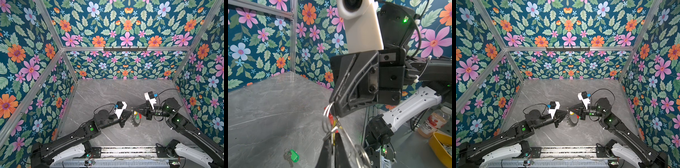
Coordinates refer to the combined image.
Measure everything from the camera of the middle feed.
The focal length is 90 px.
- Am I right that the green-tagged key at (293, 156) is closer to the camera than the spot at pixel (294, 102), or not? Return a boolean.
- true
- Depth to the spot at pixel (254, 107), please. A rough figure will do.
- 431 mm
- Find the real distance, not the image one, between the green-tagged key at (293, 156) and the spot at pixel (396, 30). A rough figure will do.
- 450 mm
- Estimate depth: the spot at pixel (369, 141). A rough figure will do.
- 437 mm
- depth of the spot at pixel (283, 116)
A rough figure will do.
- 438 mm
